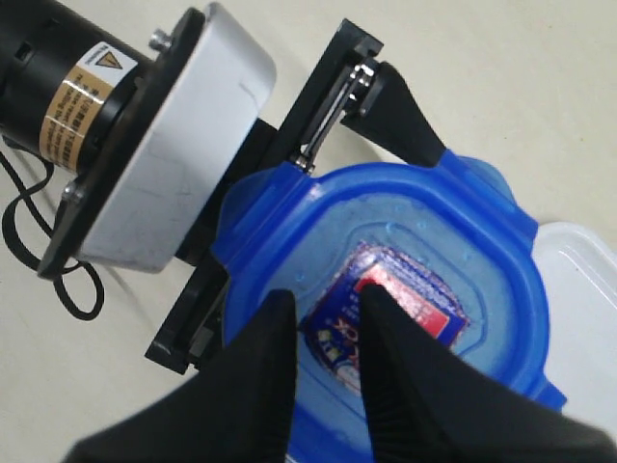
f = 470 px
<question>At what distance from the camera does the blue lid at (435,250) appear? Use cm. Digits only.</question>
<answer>13.0</answer>
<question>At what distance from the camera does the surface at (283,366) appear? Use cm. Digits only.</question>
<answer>9.3</answer>
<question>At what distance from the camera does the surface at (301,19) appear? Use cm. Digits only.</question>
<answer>31.1</answer>
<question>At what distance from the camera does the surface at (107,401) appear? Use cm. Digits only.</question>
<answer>29.0</answer>
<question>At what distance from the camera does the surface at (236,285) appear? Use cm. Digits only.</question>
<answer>12.5</answer>
